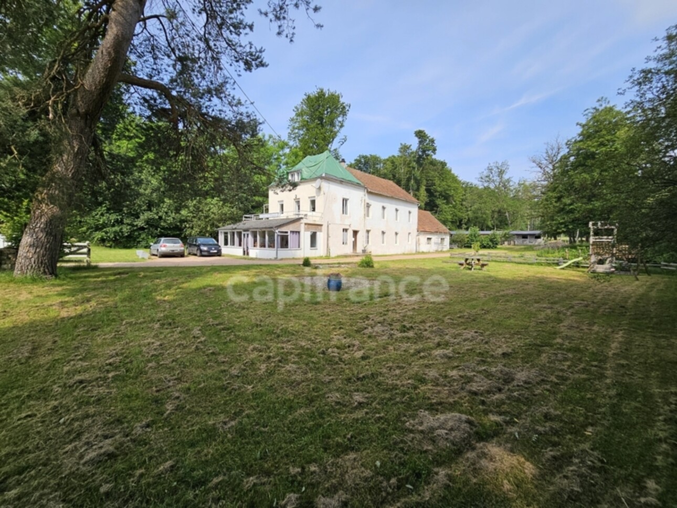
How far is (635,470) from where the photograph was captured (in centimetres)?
220

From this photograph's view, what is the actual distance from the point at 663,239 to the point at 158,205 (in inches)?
1462

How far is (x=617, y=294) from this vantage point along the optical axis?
9.71m

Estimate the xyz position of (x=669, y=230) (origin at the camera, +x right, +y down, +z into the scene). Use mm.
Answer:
(5835, -420, 5391)

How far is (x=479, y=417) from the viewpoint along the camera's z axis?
9.51 ft

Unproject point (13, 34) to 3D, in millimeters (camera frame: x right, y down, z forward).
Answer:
(-6608, -4464, 6223)

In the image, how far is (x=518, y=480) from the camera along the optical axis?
6.96 feet

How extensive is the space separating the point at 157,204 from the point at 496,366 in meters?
35.9

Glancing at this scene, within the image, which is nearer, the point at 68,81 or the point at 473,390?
the point at 473,390

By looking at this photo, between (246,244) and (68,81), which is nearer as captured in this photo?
(68,81)

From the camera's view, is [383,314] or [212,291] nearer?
[383,314]

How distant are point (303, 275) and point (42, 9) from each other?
403 inches

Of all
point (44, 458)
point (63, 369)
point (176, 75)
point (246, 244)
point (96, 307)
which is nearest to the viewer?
point (44, 458)

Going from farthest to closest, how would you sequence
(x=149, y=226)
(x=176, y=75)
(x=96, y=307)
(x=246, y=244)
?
(x=149, y=226)
(x=246, y=244)
(x=176, y=75)
(x=96, y=307)

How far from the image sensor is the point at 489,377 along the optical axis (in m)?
3.77

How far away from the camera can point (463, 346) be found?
15.8ft

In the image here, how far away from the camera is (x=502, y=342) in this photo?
500 centimetres

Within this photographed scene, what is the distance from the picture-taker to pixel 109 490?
6.50 ft

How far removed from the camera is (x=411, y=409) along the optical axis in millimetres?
3010

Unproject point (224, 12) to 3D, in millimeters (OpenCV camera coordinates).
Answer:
(-3676, -7766, 9859)

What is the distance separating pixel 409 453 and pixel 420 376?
4.82 ft

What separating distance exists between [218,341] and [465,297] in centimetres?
683

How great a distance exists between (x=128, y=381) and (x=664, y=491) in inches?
187
